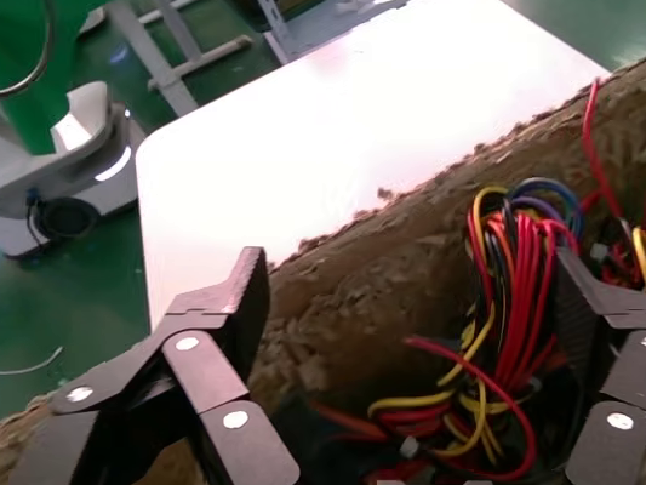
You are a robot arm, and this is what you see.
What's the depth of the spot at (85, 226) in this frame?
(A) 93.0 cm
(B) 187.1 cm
(B)
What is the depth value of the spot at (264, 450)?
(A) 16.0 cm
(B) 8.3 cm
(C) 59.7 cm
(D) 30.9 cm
(B)
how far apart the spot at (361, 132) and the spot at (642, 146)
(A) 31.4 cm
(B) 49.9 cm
(B)
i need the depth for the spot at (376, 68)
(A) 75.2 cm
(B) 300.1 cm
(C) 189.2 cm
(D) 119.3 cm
(A)
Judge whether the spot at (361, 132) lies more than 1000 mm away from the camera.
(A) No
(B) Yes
(A)
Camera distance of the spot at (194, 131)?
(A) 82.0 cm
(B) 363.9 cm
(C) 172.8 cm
(A)
